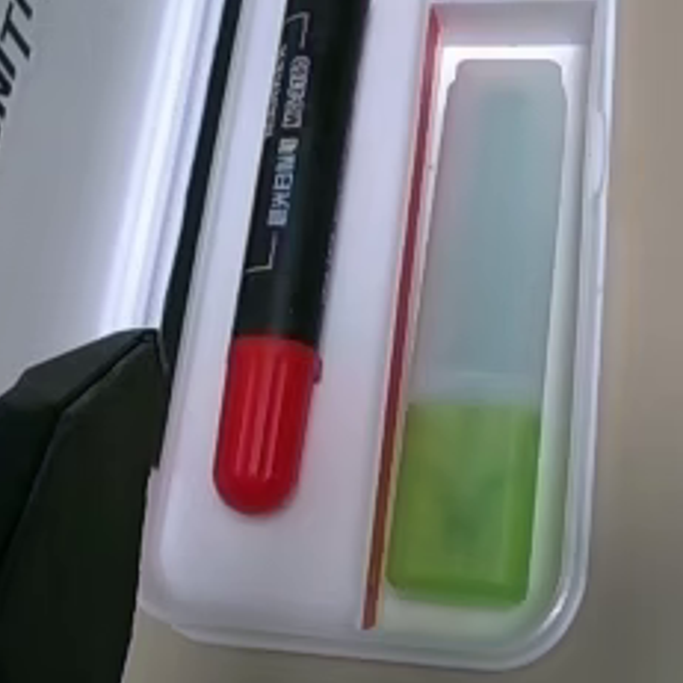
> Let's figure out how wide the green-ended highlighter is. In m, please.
0.025 m
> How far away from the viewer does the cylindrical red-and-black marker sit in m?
0.227 m
